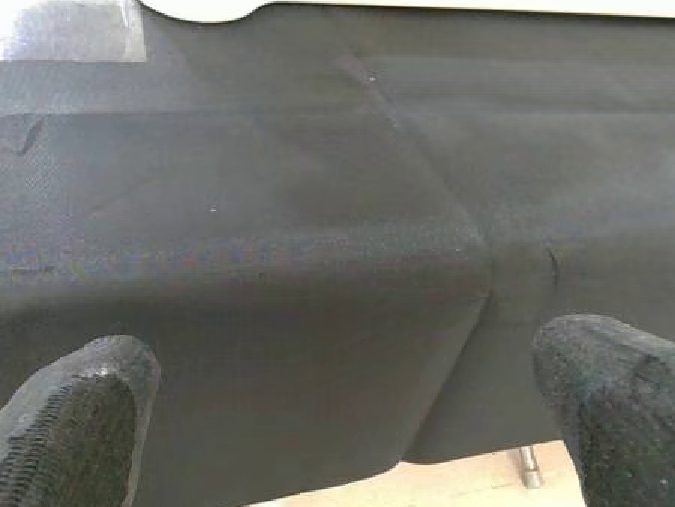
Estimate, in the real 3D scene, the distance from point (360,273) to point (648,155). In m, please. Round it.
Roughly 0.18 m.
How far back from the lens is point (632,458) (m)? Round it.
Roughly 0.07 m.
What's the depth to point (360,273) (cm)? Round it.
Roughly 23 cm.
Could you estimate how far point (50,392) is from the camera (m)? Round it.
Roughly 0.07 m.
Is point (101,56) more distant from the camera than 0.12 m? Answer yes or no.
Yes.
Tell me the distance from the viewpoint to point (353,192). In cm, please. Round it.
Roughly 25 cm.
